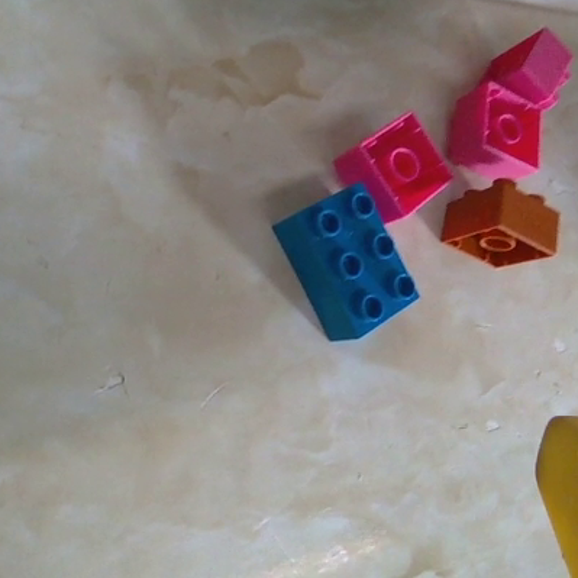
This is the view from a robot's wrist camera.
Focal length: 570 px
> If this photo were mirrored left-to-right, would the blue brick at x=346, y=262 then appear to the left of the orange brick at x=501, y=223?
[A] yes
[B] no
[B] no
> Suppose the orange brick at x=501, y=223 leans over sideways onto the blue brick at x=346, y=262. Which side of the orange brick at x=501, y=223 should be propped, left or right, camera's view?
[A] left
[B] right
[A] left
